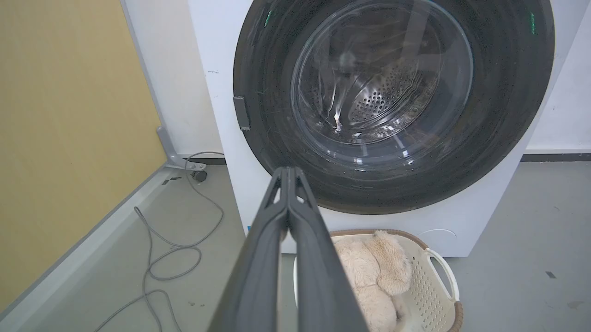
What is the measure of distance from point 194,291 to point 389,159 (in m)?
0.629

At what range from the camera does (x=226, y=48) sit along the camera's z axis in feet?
1.255

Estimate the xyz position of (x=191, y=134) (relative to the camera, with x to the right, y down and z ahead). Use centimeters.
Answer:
(-51.1, -12.9, 113.5)

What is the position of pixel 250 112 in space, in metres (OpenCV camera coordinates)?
(-0.077, -0.087, 0.412)

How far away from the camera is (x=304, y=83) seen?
433 millimetres

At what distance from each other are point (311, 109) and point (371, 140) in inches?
5.74

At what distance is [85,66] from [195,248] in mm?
698

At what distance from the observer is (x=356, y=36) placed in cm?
38.0

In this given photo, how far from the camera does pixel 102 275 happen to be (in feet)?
2.305

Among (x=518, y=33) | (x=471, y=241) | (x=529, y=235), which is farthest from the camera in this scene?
(x=529, y=235)

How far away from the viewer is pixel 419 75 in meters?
0.412

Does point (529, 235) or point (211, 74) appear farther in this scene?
point (529, 235)

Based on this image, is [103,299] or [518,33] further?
[103,299]

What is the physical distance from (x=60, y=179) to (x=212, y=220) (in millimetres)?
481

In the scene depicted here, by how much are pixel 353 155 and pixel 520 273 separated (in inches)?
23.37

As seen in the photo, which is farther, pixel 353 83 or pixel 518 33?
pixel 353 83

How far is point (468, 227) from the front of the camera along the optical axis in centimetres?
54.9

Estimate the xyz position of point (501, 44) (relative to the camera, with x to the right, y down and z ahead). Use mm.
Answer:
(301, -169, 313)

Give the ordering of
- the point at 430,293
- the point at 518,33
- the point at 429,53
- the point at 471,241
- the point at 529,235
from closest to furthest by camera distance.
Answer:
the point at 518,33 < the point at 429,53 < the point at 430,293 < the point at 471,241 < the point at 529,235

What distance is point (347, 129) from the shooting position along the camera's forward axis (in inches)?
19.26

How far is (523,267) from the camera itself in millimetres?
598

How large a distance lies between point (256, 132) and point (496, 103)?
0.407 metres

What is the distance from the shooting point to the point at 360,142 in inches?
19.45
